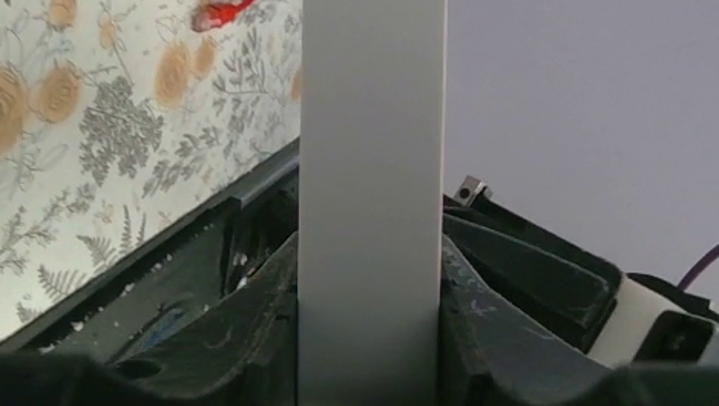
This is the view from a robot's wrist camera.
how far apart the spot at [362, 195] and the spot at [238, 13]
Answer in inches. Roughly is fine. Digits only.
15
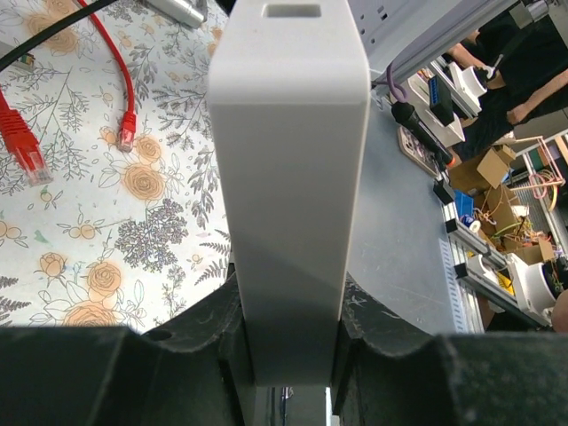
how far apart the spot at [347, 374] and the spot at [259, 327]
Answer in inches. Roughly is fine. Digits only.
1
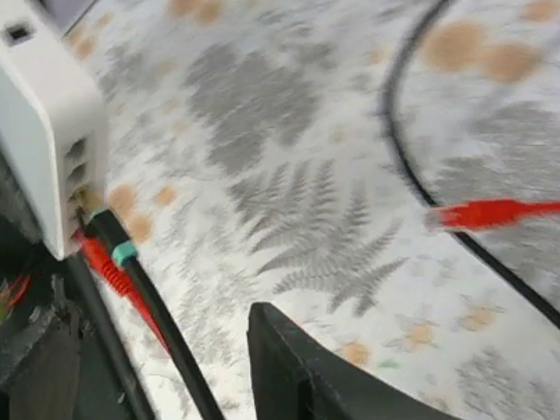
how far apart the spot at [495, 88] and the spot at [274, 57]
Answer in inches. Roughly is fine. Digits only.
7
